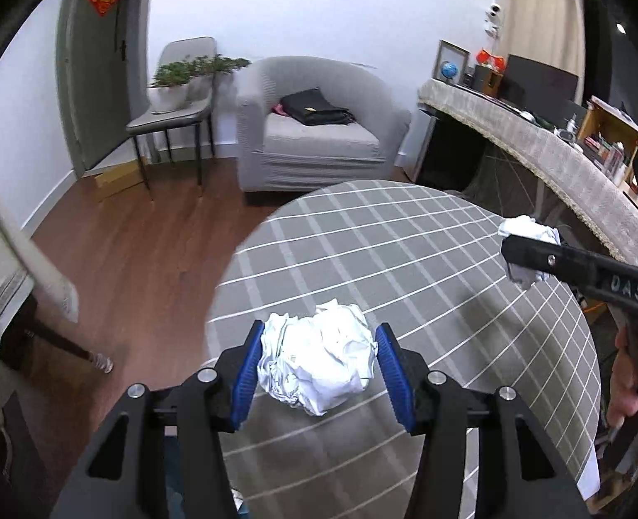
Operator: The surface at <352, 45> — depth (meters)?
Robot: 1.072 m
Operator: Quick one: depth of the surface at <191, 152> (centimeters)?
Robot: 140.7 cm
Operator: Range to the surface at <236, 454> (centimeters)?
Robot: 11.4 cm
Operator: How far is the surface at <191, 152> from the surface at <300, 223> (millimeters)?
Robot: 1547 mm
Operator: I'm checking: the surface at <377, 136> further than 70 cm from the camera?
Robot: Yes
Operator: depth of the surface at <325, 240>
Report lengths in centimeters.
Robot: 25.4 cm
